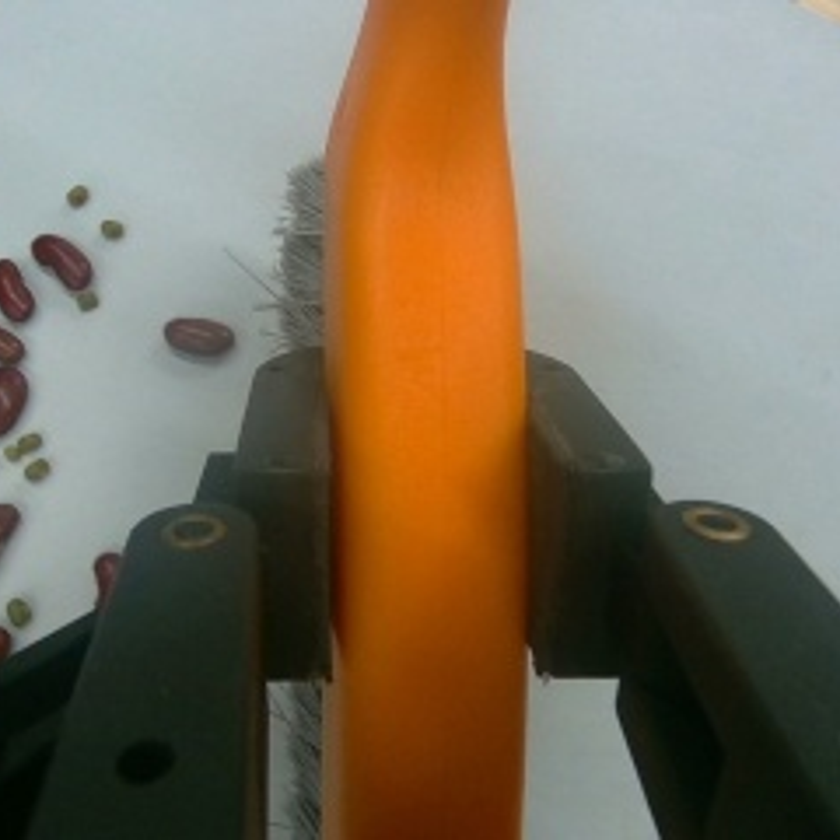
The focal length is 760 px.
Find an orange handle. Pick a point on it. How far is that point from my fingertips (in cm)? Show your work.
Where the fingertips would meet: pixel (412, 464), depth ≈ 11.2 cm
Orange handle: pixel (421, 736), depth ≈ 7.8 cm
Forward = object depth − fingertip depth = 7.8 − 11.2 = -3.4 cm
Right of the fingertips ≈ -0.2 cm
Down from the fingertips ≈ 2.6 cm
Straight-line distance = √(forward² + right² + down²) = √((-3.4)² + (-0.2)² + 2.6²) = 4.3 cm
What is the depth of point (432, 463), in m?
0.079
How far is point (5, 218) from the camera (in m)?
0.184
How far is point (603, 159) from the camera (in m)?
0.209
